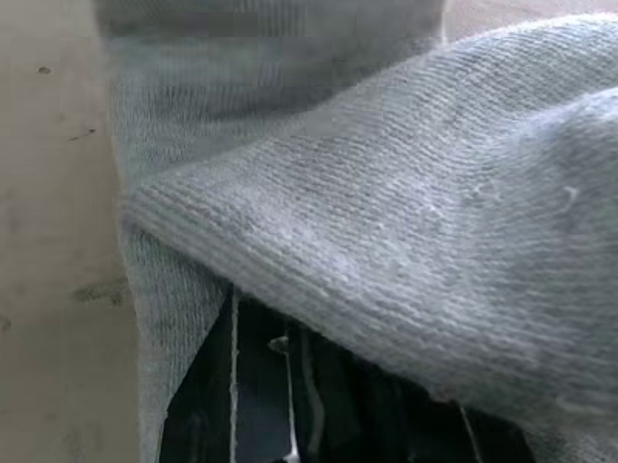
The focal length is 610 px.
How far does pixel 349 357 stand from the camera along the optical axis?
0.206 feet

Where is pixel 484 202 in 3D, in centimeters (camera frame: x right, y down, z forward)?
(1.8, -0.3, 6.6)

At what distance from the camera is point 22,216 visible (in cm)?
9.8

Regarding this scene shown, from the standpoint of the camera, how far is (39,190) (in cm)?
10.1

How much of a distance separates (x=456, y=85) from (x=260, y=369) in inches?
1.99

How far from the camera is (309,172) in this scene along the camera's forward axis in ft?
0.255

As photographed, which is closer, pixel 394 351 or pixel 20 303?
pixel 394 351

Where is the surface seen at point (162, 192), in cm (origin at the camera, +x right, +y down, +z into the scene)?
(-2.1, -0.6, 8.3)

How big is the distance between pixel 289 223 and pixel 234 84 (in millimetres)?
37

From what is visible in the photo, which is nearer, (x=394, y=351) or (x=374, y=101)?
(x=394, y=351)

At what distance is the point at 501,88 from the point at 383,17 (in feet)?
0.106

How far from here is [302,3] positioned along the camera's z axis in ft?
0.326

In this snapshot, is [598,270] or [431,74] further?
[431,74]

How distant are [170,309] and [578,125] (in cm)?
5.5

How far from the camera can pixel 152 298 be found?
0.083 meters

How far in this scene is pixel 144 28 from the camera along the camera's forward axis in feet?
0.334

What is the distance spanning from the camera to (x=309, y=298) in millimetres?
64

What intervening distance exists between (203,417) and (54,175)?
0.060m

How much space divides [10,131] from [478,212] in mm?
85

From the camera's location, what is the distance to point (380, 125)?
84mm

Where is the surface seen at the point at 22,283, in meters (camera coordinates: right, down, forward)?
(-0.046, 0.008, 0.093)
